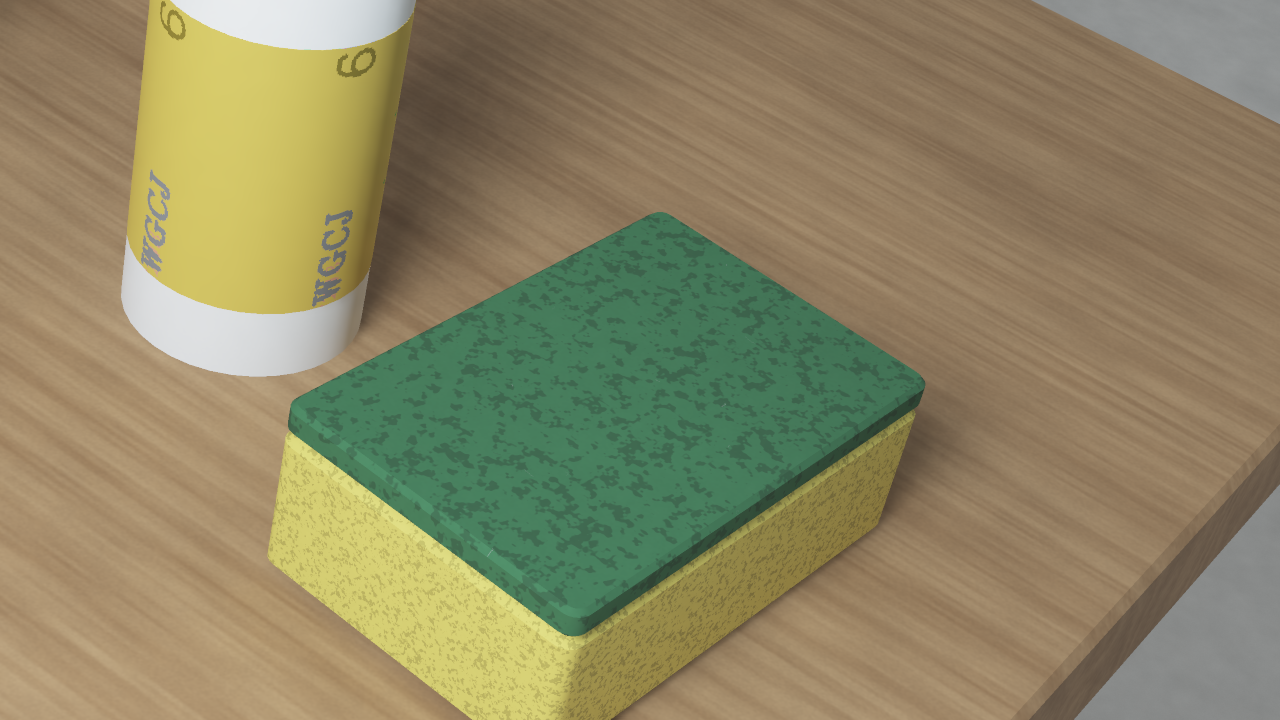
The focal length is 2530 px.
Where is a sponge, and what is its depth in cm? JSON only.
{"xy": [589, 474], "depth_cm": 41.9}
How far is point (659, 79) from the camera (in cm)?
59.8
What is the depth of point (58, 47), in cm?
55.6
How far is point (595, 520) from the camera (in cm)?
41.0
